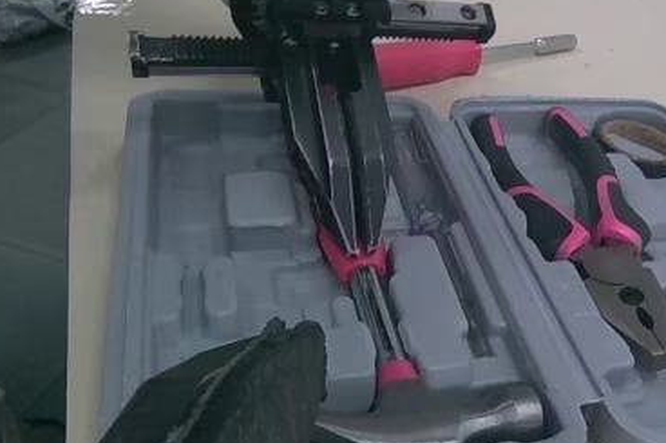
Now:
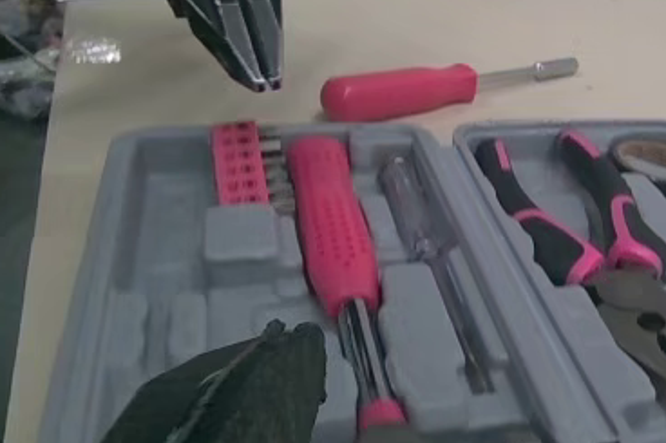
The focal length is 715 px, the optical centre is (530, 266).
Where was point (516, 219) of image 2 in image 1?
[510, 195]
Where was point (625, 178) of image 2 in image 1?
[609, 157]
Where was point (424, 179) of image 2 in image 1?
[426, 153]
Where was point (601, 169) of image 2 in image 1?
[588, 148]
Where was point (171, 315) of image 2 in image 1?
[203, 277]
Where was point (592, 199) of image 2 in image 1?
[579, 176]
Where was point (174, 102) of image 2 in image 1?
hidden
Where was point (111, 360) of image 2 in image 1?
[155, 317]
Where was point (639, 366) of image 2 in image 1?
[620, 335]
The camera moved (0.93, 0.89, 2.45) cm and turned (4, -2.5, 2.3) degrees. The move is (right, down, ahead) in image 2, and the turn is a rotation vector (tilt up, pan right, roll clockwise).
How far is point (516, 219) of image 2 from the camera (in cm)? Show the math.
In image 1: (510, 195)
Lens distortion: small
Without the rotation = (510, 195) rotated by (-4, 2.5, -2.3) degrees = (539, 245)
Shift in y = 245 - 219 = 26 px
Pixels from centre = 245 - 266 = -21 px
Depth = (focal length × move down - pixels from centre × move ahead) / shift = (715 × 0.89 - (-21) × 2.45) / 26 = (636.35 - (-51.45)) / 26 = 687.8 / 26 = 26.5 cm
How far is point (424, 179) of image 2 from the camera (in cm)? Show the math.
In image 1: (426, 153)
Lens distortion: small
Without the rotation = (426, 153) rotated by (-4, 2.5, -2.3) degrees = (455, 208)
Shift in x = 455 - 424 = 31 px
Pixels from centre = 455 - 530 = -75 px
Depth = (focal length × move right - pixels from centre × move ahead) / shift = (715 × 0.93 - (-75) × 2.45) / 31 = (664.95 - (-183.75)) / 31 = 848.7 / 31 = 27.4 cm
